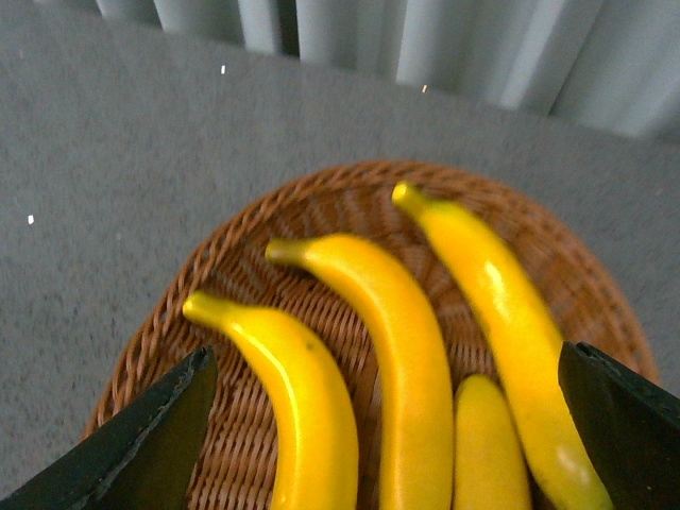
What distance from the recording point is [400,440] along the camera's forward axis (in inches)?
8.20

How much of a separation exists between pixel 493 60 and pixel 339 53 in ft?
0.547

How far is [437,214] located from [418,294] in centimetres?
5.4

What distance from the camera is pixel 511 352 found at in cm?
23.3

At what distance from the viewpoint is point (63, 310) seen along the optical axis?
0.294 metres

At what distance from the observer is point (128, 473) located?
0.065 metres

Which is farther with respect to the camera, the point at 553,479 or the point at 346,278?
the point at 346,278

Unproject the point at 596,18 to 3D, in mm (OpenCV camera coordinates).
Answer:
(231, -219, 379)

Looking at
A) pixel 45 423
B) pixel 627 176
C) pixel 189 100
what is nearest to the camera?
pixel 45 423

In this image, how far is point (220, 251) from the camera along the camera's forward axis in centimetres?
25.0

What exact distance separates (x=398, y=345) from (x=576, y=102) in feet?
1.188

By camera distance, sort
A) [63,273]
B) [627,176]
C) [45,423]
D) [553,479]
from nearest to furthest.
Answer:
[553,479], [45,423], [63,273], [627,176]

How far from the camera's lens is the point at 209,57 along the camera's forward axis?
46.8 centimetres

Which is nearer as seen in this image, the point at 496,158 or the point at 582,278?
the point at 582,278

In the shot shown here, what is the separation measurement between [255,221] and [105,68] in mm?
334

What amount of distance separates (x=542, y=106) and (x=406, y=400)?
1.219 ft

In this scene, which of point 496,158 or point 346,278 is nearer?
point 346,278

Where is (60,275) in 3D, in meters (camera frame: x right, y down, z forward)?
(-0.207, 0.011, 0.309)

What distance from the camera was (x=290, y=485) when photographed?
0.197 meters

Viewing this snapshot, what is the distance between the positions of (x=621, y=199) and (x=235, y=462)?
36.0cm

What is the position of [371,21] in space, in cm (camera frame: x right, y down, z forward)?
(3.3, -25.8, 45.4)

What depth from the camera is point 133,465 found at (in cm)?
6.7

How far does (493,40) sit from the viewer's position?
0.424 metres
